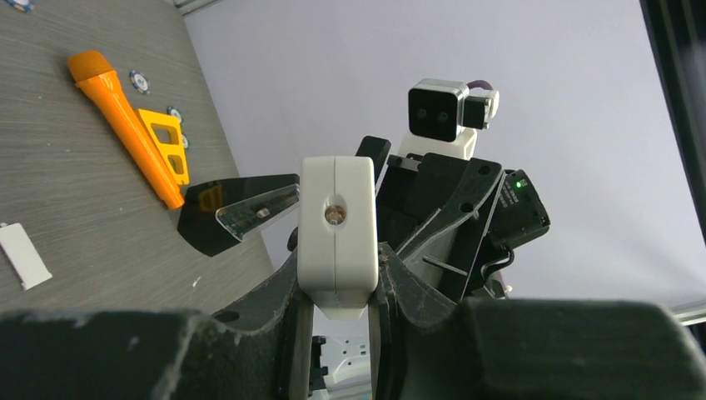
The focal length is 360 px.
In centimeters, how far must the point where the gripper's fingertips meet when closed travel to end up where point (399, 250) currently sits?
5.5

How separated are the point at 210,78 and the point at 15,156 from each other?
52.8 cm

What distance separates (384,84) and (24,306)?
0.706 m

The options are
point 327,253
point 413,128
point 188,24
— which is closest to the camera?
point 327,253

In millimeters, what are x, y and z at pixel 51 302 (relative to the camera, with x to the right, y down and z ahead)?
(-300, 100, 353)

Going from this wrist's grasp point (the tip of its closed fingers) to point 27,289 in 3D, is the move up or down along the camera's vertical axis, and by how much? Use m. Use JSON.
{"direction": "down", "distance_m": 0.066}

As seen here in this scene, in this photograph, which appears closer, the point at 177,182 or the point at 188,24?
the point at 177,182

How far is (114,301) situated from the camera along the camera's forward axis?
42.1cm

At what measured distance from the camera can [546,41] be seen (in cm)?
75.7

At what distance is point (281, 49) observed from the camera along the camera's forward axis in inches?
32.56

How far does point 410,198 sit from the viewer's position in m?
0.269

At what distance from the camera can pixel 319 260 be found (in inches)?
3.61

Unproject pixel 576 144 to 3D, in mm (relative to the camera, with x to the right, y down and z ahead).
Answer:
(485, -122, 774)

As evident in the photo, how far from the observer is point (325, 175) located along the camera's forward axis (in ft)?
0.319

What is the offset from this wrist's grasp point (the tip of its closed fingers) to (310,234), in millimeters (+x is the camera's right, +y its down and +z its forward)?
(-8, -10, -56)

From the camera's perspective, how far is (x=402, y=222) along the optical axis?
0.267 m

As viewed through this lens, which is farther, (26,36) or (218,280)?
(218,280)

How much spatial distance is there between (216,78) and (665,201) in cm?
103.9

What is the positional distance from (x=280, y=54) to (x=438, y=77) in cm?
36.3

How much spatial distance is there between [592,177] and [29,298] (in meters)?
0.950

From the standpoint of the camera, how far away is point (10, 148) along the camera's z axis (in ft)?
1.186

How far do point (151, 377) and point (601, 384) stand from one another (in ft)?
0.124

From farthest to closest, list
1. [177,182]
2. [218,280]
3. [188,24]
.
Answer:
[188,24], [218,280], [177,182]

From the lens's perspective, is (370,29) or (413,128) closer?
(413,128)

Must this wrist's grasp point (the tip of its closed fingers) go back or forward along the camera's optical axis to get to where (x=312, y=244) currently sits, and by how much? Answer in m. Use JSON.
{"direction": "back", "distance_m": 0.057}

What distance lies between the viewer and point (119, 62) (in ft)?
1.830

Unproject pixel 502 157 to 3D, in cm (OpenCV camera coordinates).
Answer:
(33.2, -9.5, 79.7)
